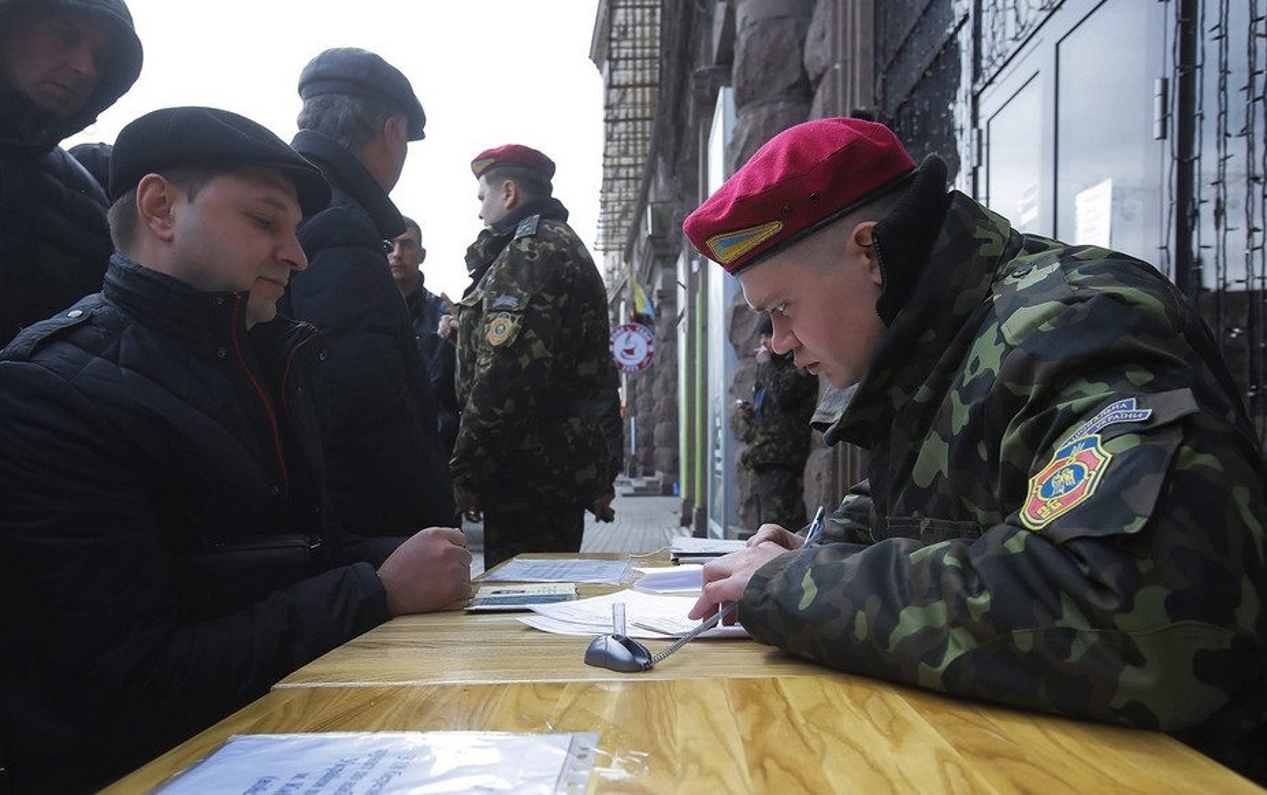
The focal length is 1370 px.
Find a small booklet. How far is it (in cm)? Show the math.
Position in the image: (520, 597)
Endpoints: (467, 604), (575, 590)
Span in the image = sqrt((575 - 467)**2 + (604 - 590)**2) = 109 px
Actual span ~ 13.8 cm
Distance from the camera = focal length * actual span / span in the image = 1370 * 13.8 / 109 = 173.4 cm
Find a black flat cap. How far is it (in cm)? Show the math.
Position in the image: (208, 148)
Endpoints: (115, 140), (320, 173)
Span in the image = sqrt((320 - 115)**2 + (173 - 140)**2) = 208 px
Actual span ~ 25.1 cm
Distance from the camera = focal length * actual span / span in the image = 1370 * 25.1 / 208 = 165.3 cm
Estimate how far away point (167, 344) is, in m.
1.56
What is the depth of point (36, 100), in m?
2.05
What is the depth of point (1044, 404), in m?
1.25
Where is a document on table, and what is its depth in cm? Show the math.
Position in the image: (636, 617)
Endpoints: (521, 617), (746, 634)
Span in the image = sqrt((746 - 521)**2 + (634 - 617)**2) = 226 px
Actual span ~ 25.7 cm
Distance from the camera = focal length * actual span / span in the image = 1370 * 25.7 / 226 = 155.8 cm
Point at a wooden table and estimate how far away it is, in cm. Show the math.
Position in the image: (519, 653)
Endpoints: (281, 682), (823, 669)
Span in the image = sqrt((823 - 281)**2 + (682 - 669)**2) = 542 px
Actual span ~ 54.6 cm
Distance from the camera = focal length * actual span / span in the image = 1370 * 54.6 / 542 = 138.0 cm
